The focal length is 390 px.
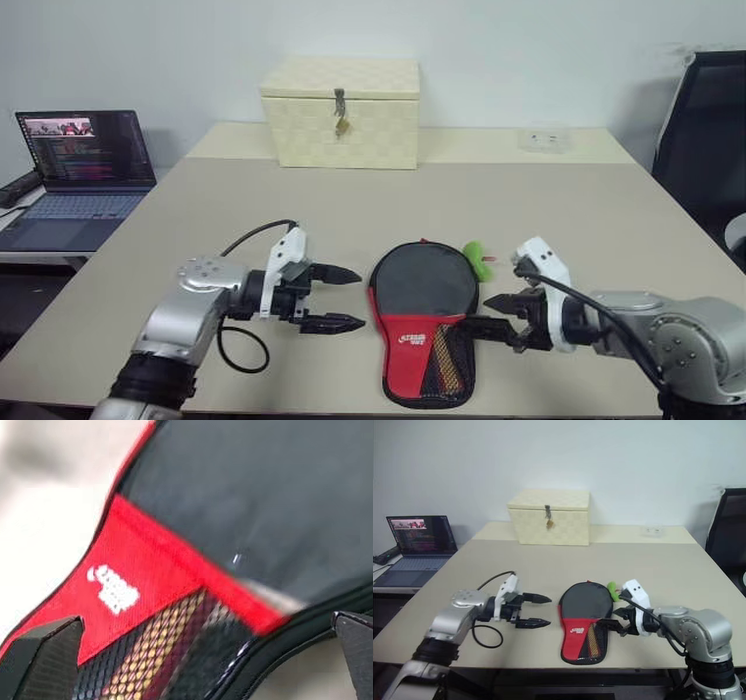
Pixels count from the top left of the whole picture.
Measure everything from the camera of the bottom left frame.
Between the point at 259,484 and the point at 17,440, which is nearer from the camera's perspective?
the point at 259,484

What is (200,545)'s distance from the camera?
0.198 meters

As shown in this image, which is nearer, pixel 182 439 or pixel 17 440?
pixel 182 439

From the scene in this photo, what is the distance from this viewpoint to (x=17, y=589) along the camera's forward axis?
0.250 m

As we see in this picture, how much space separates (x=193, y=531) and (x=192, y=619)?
1.96 inches

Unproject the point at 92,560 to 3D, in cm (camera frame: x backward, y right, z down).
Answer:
(-21.5, -5.2, 0.0)

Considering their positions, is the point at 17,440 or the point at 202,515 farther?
the point at 17,440

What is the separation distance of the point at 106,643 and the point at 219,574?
0.064m

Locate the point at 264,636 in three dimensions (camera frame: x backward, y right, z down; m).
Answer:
(-0.159, 0.032, 0.032)

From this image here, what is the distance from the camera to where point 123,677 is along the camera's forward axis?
17.4 centimetres

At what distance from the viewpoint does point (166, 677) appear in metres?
0.168

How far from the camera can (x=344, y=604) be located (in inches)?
6.47

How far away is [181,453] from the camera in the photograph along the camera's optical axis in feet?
0.750

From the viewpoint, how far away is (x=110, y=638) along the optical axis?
18.6 cm

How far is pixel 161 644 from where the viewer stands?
0.575 feet

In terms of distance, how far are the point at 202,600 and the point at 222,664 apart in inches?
1.25
